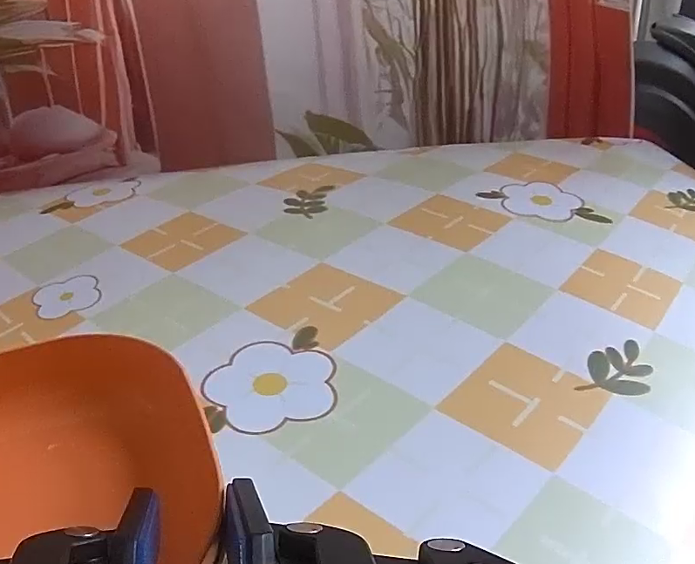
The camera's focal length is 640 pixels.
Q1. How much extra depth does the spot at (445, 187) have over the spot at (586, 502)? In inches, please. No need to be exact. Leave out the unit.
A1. 9

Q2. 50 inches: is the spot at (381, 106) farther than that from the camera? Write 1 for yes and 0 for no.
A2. 0

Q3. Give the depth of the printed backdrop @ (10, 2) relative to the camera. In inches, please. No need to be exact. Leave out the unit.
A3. 19

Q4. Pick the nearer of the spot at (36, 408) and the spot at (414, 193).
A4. spot at (36, 408)

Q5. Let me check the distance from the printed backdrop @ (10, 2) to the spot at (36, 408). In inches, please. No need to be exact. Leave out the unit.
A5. 18

